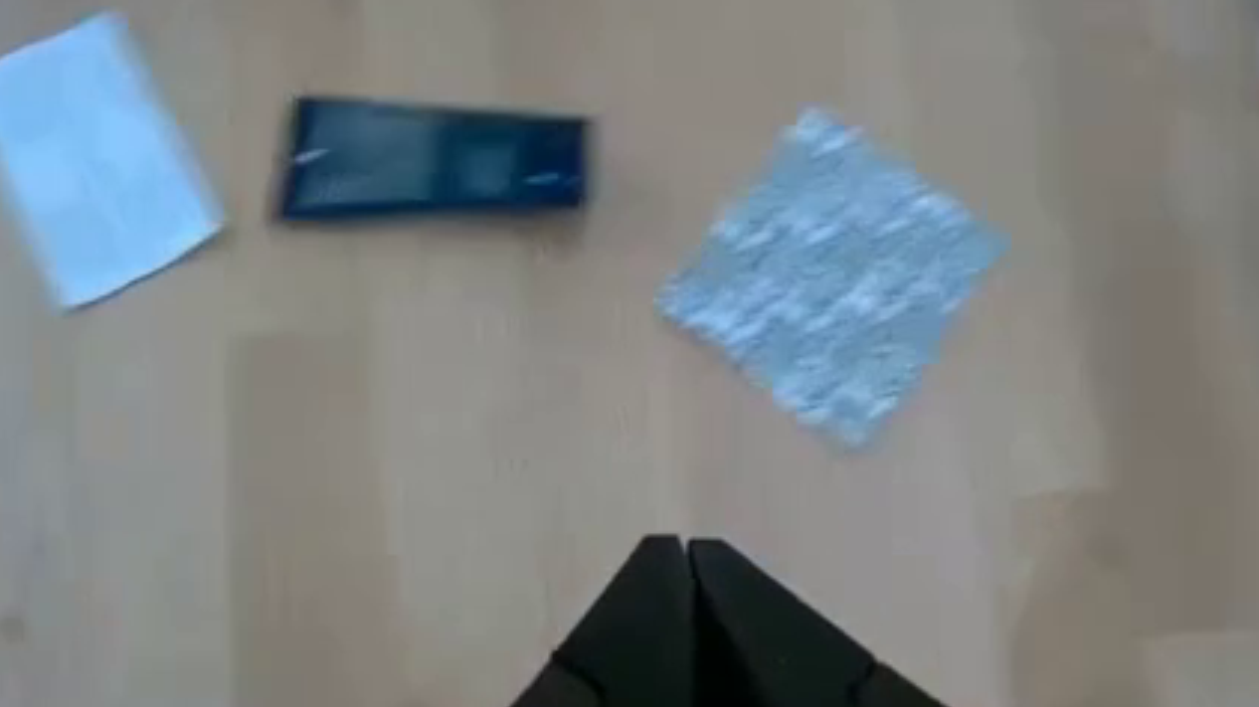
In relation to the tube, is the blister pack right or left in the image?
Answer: right
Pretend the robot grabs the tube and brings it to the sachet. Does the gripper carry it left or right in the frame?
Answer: left
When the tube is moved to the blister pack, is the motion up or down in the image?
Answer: down
